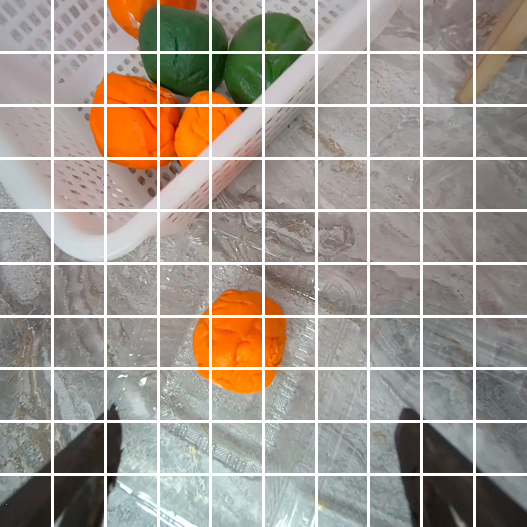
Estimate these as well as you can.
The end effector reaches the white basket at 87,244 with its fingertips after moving 9.2 cm to the left, 2.2 cm up and 8.6 cm forward.
